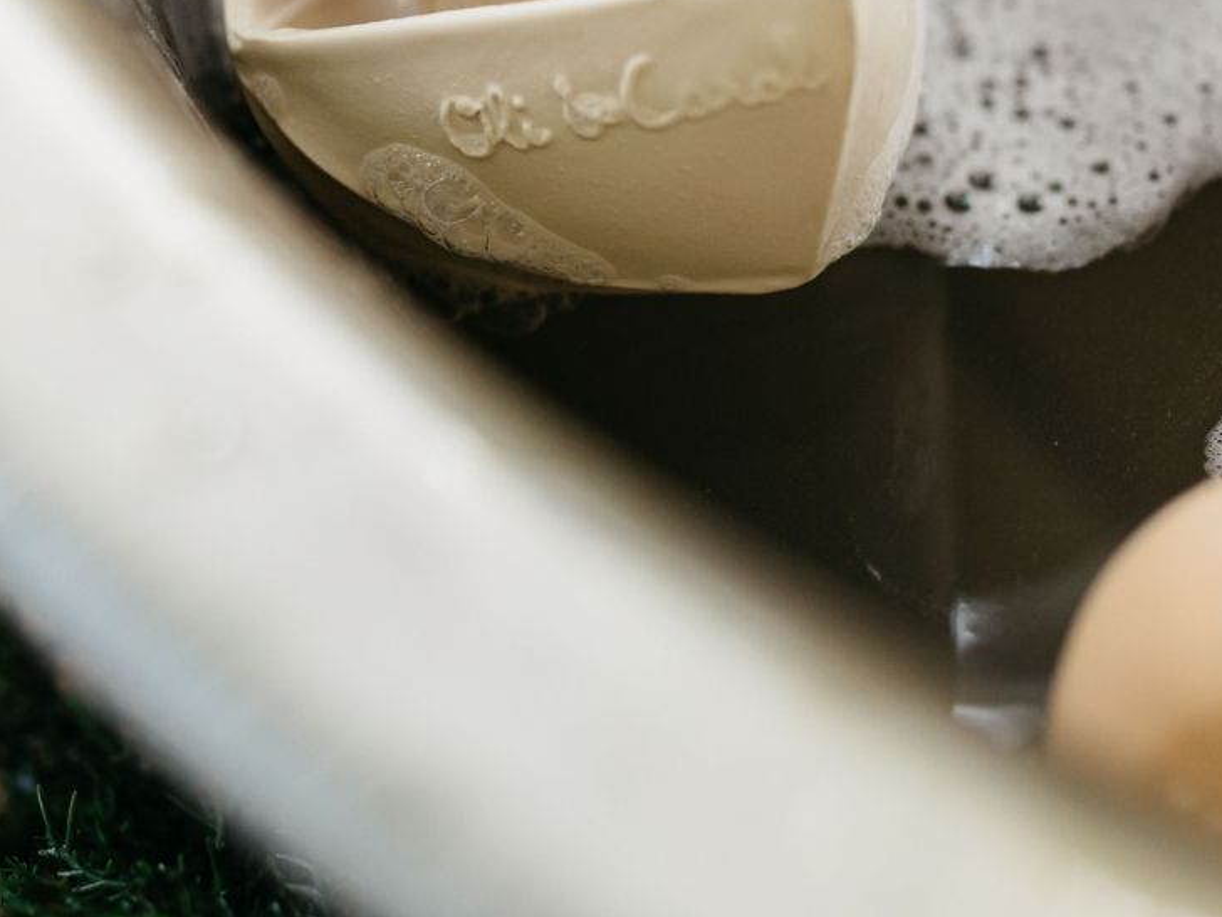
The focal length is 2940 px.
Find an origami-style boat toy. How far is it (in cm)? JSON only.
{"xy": [610, 54], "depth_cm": 34.6}
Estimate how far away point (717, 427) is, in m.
0.416
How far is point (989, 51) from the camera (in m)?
0.472
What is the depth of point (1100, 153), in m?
0.456
